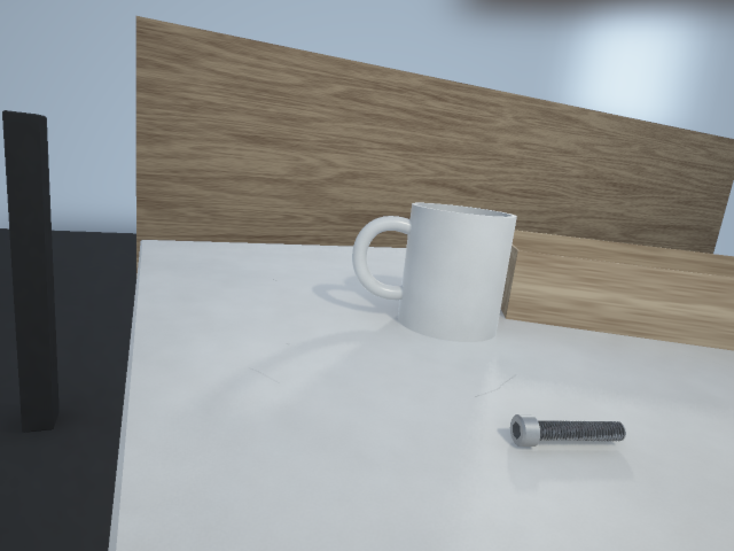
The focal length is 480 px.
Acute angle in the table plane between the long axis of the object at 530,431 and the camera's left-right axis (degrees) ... 9°
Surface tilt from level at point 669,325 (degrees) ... 90°
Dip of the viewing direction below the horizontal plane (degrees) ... 13°
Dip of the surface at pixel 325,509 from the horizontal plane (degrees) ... 0°
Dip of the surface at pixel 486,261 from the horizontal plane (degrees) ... 90°
